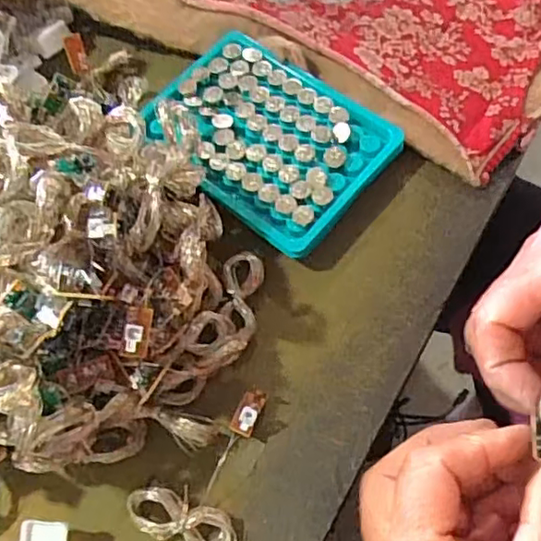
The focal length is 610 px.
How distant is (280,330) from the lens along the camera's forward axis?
0.312 metres

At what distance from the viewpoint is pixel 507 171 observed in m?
0.336

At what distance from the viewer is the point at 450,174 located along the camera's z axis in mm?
336

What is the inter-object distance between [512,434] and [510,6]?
10.81 inches

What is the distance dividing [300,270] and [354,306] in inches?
1.39

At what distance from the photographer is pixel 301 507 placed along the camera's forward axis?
0.276 m

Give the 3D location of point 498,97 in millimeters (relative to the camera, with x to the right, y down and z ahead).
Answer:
(131, -99, 344)

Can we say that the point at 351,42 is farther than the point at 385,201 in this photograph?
Yes

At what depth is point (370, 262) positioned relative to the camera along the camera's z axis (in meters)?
0.324

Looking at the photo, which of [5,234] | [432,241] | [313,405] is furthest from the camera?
[432,241]

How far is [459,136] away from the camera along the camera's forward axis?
33.7 centimetres

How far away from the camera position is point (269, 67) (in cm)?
36.3

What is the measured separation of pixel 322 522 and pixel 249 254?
5.40 inches

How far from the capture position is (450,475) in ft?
0.712

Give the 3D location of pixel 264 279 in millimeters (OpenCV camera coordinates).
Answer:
(-3, 5, 324)

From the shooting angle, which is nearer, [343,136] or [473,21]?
[343,136]

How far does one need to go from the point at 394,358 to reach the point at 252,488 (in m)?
0.092

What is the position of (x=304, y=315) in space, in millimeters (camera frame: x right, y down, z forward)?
(18, 23, 315)

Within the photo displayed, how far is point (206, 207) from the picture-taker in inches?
12.38

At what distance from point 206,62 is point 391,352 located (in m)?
0.204

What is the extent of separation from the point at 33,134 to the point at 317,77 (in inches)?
6.35

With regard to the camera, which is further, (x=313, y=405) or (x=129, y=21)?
(x=129, y=21)

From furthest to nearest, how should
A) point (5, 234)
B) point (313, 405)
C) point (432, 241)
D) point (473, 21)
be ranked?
point (473, 21) → point (432, 241) → point (313, 405) → point (5, 234)
